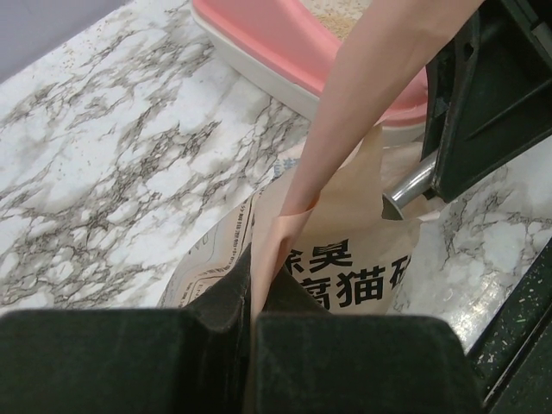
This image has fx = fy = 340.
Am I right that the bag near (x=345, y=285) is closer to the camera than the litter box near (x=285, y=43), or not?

yep

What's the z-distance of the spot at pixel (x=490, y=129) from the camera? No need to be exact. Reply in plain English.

Around 19 centimeters.

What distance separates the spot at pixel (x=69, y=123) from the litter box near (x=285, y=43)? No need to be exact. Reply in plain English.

Close to 33 centimeters.

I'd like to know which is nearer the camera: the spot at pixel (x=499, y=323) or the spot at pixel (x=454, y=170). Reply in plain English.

Closer: the spot at pixel (x=454, y=170)

